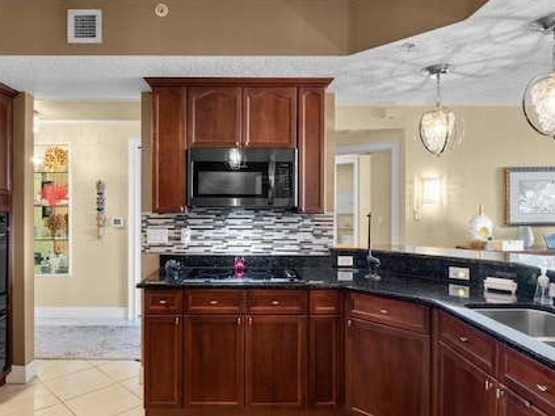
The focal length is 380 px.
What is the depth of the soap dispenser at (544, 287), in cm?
211.3
